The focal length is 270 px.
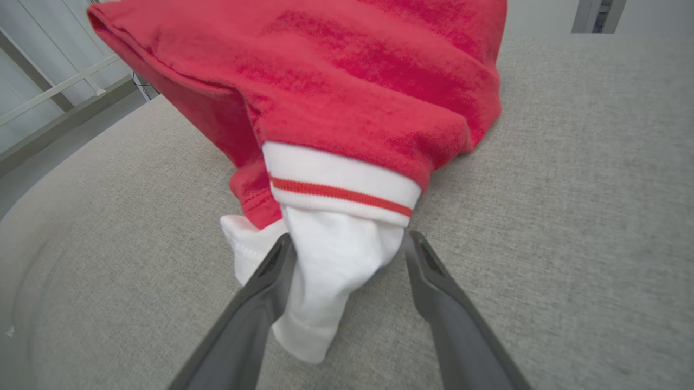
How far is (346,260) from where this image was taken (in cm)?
8.8

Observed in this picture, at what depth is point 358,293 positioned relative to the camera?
0.110 m

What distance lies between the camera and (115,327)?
0.470ft

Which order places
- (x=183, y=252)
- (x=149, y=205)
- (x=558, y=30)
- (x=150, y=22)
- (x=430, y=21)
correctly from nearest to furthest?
(x=150, y=22) < (x=430, y=21) < (x=183, y=252) < (x=149, y=205) < (x=558, y=30)

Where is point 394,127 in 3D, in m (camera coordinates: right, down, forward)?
(0.018, -0.034, 0.101)

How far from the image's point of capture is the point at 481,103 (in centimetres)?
14.1

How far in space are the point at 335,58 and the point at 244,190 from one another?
74 millimetres

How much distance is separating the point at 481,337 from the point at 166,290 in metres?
0.155

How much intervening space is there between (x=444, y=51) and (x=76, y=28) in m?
2.504

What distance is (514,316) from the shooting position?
3.53 inches

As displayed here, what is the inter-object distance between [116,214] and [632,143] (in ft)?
1.101

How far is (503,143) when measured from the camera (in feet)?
0.467

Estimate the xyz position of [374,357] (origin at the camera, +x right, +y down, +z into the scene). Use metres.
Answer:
(0.010, 0.050, 0.094)

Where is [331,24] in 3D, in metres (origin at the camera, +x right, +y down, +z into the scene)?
(-0.006, -0.079, 0.108)

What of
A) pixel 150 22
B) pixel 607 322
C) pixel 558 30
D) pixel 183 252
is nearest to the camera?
pixel 607 322

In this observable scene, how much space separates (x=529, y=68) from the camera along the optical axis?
0.192 metres

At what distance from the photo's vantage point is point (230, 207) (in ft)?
0.559

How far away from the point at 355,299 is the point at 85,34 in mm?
2521

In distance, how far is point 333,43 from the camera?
11.0cm

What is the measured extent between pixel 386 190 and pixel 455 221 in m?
0.042

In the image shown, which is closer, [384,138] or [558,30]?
[384,138]

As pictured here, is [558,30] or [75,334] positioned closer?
[75,334]
